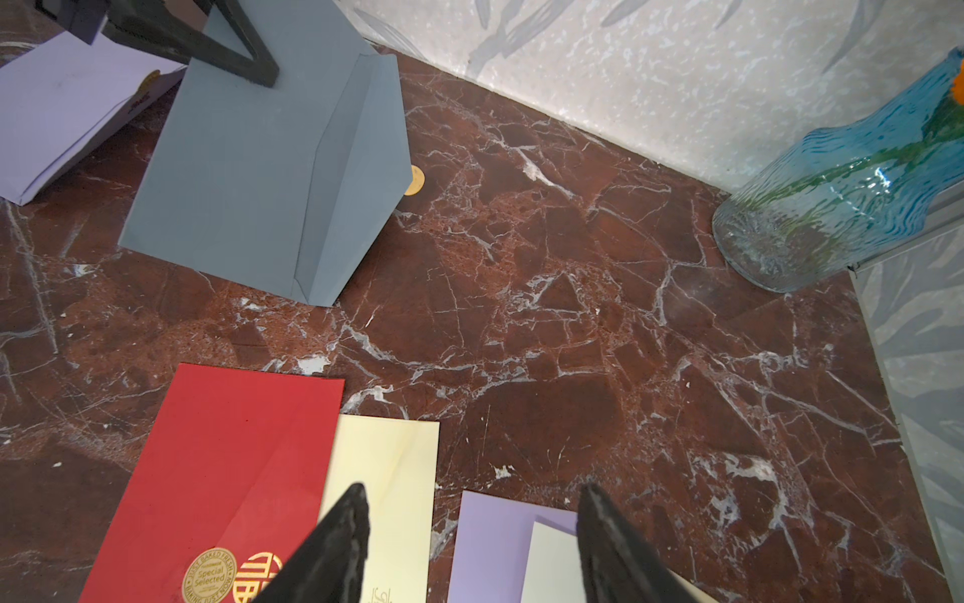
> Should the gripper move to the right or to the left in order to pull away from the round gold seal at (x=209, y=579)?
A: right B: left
A
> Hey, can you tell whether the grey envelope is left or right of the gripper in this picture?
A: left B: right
A
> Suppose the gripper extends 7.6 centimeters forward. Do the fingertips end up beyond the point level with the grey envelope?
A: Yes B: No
B
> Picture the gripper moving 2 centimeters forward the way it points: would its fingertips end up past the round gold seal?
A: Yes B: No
B
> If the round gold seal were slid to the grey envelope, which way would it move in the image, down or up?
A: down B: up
B
